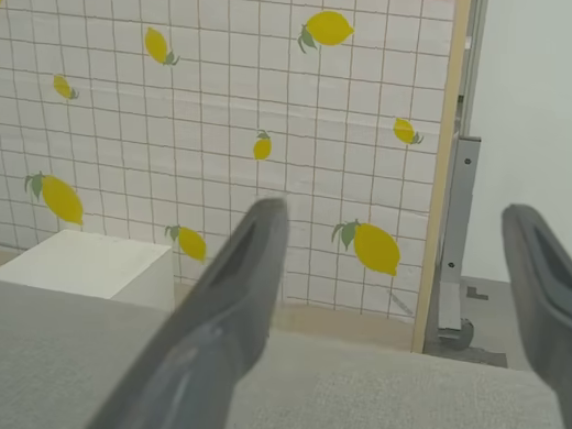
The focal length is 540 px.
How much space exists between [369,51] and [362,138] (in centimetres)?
13.8

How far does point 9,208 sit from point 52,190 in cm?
11.4

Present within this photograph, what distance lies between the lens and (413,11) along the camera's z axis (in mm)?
761

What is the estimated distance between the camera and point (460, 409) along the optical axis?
368 mm

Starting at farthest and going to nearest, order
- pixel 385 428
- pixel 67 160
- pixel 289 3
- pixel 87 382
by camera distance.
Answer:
1. pixel 67 160
2. pixel 289 3
3. pixel 87 382
4. pixel 385 428

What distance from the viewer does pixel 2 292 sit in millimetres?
507

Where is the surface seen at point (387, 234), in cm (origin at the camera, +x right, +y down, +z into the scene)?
(17.2, 3.5, 90.8)

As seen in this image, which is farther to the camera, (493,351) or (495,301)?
(495,301)

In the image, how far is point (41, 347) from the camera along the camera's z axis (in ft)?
1.406

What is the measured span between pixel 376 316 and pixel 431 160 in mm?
305

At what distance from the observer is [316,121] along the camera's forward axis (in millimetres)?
874

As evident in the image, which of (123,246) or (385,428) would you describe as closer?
(385,428)

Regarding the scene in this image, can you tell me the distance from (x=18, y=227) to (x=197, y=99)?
484mm

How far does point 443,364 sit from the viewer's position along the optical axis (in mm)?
431

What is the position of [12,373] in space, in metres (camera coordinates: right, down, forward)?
(-0.177, 0.104, 0.399)

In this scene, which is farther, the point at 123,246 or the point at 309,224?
the point at 123,246

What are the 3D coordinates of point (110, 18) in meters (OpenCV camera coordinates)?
(-0.282, -0.321, 0.915)

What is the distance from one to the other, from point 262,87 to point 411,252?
14.47 inches

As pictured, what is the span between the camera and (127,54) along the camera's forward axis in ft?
3.056

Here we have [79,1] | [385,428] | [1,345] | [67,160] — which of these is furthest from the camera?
[67,160]

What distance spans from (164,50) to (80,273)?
1.277 feet

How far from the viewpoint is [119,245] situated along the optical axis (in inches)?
41.56

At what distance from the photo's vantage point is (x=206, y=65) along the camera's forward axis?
2.938 feet
